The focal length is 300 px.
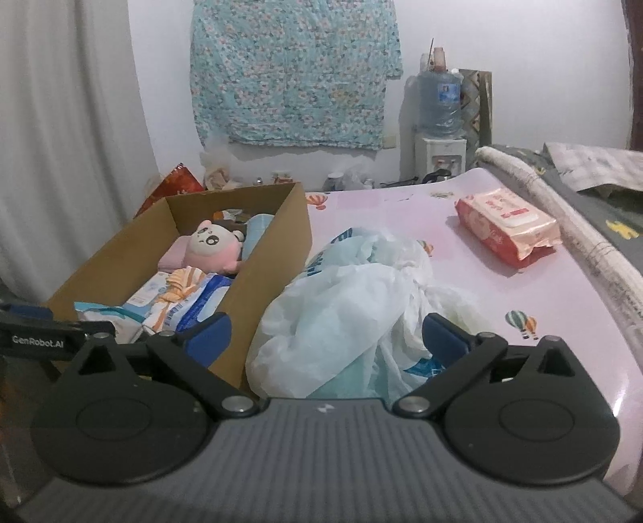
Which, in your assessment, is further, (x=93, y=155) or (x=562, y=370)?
(x=93, y=155)

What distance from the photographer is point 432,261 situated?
1.466 ft

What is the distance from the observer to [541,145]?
1727 mm

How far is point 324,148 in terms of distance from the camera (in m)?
1.921

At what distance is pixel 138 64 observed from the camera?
3.730 feet

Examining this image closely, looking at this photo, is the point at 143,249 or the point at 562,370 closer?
the point at 562,370

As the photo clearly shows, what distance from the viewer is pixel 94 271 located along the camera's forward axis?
348 millimetres

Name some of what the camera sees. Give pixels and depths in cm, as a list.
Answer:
- crumpled white plastic bag (340, 306): 22.5 cm
- brown cardboard box (277, 225): 35.1 cm

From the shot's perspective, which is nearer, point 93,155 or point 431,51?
point 93,155

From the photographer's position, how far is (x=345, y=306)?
0.225m

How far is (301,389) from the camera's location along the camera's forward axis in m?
0.195

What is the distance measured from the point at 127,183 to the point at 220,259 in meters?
1.430

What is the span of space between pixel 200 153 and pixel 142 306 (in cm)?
177.0

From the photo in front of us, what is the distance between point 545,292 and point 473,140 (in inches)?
65.66

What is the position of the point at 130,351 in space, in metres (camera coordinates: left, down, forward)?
(0.060, 0.031, 0.074)

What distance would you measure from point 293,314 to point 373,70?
1.837 meters

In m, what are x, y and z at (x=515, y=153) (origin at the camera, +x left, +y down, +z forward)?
(-0.530, -0.266, 0.692)

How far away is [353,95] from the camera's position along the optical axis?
67.66 inches
